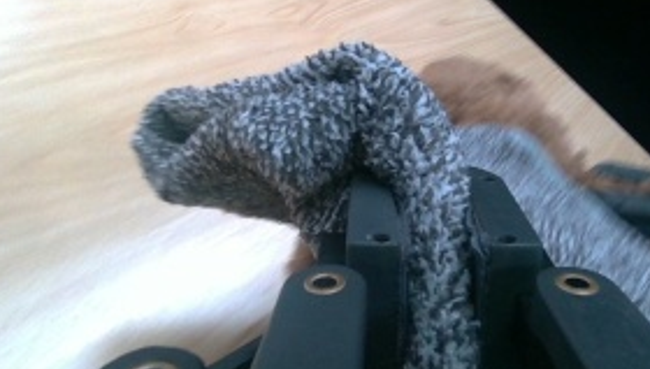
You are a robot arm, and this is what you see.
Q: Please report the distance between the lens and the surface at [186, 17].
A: around 32.5 cm
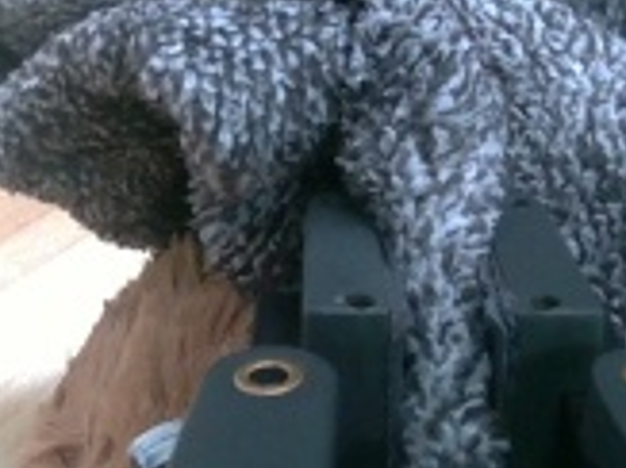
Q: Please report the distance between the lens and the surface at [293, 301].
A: around 9.8 cm
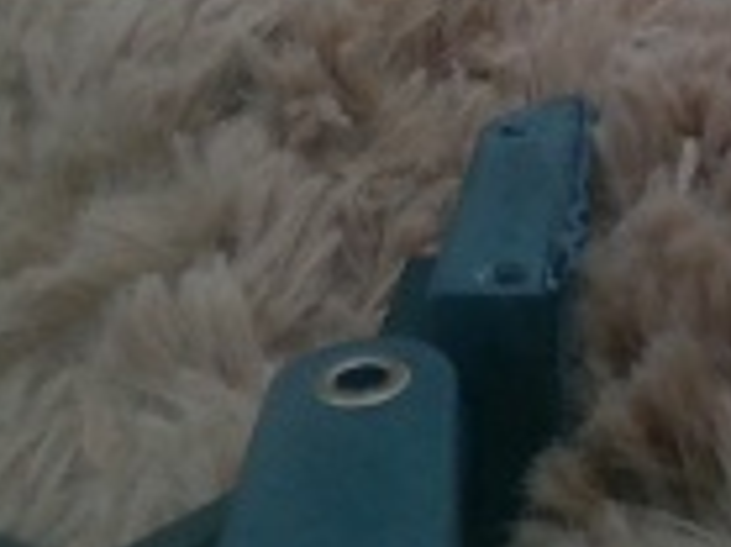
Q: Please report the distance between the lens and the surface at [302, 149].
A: around 10.3 cm
